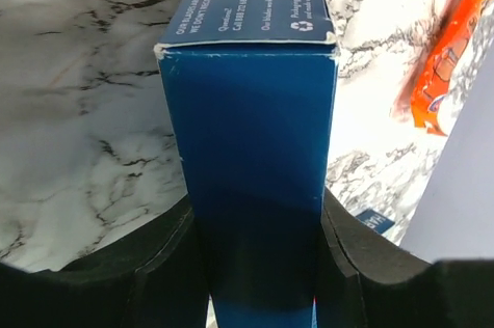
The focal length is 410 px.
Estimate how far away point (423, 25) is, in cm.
36.1
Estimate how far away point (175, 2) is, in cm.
15.7
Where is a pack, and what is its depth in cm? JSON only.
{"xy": [252, 92], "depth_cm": 7.9}
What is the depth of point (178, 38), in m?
0.076
